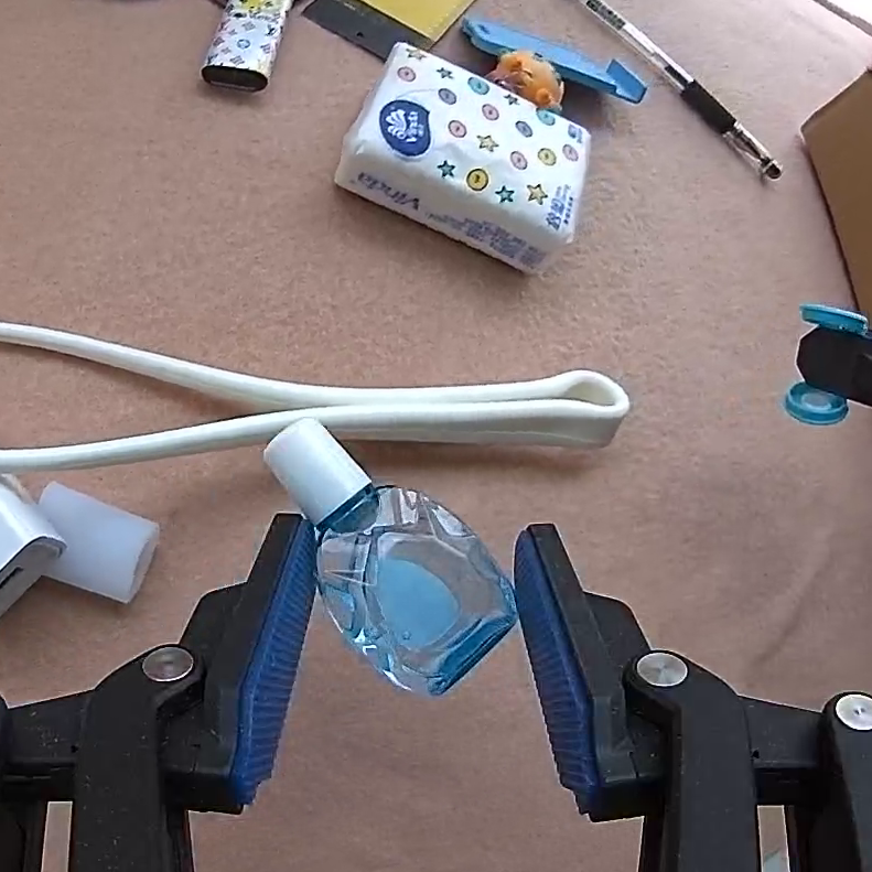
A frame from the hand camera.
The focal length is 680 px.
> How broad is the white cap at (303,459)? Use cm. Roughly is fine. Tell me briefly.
Probably around 2 centimetres.
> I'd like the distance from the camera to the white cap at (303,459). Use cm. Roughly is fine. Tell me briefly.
12 centimetres from the camera.
